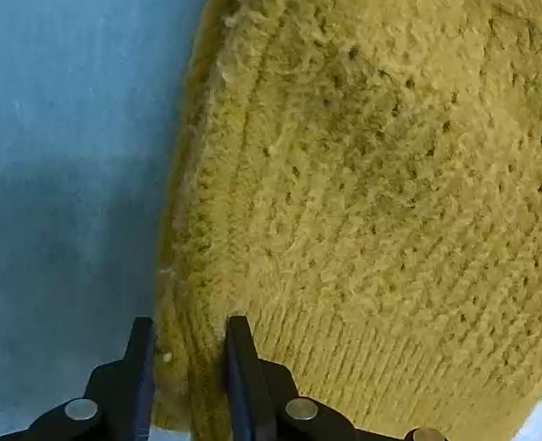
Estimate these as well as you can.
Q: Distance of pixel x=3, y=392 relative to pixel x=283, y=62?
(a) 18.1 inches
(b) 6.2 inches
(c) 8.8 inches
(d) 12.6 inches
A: c
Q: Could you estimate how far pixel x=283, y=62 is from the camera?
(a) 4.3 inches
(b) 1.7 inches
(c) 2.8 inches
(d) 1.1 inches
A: a
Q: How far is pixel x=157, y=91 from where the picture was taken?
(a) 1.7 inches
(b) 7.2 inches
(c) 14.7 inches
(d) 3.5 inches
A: b
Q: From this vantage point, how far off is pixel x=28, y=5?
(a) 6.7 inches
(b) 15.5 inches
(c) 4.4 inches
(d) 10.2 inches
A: a
